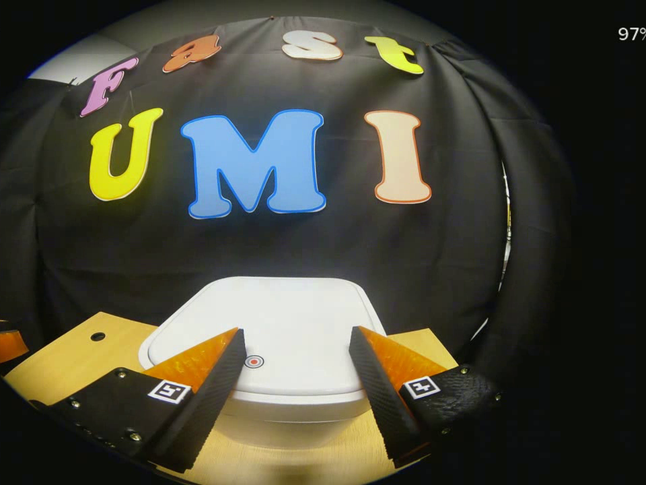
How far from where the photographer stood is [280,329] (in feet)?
0.546

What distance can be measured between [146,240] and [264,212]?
349 millimetres

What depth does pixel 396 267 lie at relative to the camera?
1.875 feet

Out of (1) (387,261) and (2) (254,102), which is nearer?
(2) (254,102)

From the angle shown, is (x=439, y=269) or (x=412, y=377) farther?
(x=439, y=269)

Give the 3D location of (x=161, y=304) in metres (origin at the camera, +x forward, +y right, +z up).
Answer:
(0.491, -0.483, -0.211)

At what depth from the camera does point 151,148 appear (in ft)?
1.227

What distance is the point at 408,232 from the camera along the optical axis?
21.91 inches

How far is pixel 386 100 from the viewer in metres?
0.469

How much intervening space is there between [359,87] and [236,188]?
0.465 m

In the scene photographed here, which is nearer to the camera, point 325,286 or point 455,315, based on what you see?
point 325,286

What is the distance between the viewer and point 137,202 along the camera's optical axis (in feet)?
1.331

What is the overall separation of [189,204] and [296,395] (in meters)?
0.510

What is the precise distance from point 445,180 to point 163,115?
811 mm

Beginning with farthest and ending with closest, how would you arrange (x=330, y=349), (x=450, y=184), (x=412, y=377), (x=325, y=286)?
(x=450, y=184)
(x=325, y=286)
(x=330, y=349)
(x=412, y=377)

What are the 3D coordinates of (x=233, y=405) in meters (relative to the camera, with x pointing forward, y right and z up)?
(0.092, -0.054, -0.121)

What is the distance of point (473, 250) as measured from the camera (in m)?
0.554

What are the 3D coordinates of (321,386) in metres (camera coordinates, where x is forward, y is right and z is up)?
(0.105, 0.002, -0.101)

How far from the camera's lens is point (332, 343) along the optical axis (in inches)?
5.95

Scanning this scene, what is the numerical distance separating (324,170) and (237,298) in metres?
0.396

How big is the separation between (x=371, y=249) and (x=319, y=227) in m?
0.152

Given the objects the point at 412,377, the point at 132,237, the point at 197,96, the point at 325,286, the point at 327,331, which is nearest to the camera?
the point at 412,377

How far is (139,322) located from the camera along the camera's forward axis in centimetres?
46.4
